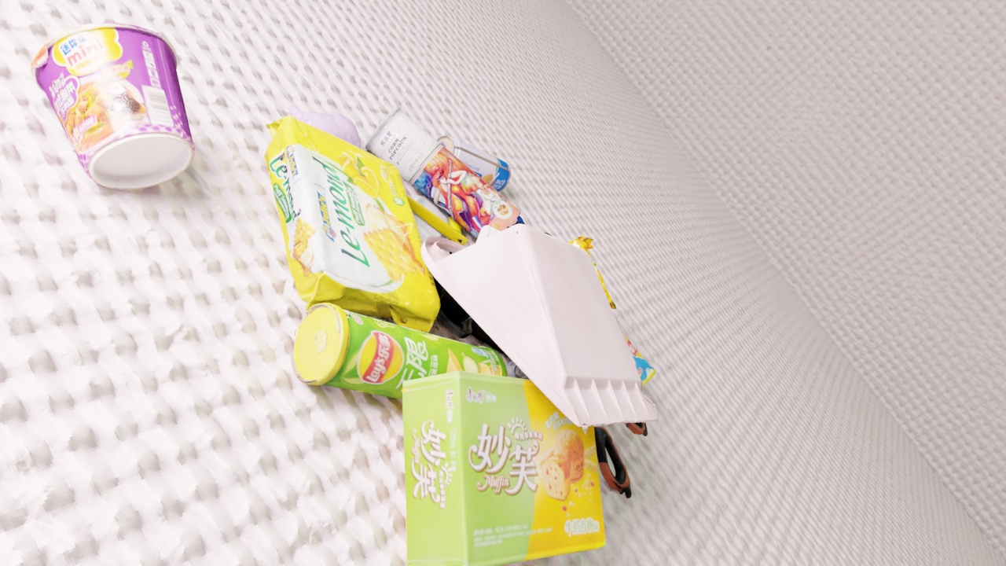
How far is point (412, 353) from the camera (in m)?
0.651
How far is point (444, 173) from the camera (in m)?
0.927
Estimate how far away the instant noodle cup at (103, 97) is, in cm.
59.6
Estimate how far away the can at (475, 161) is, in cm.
111.0
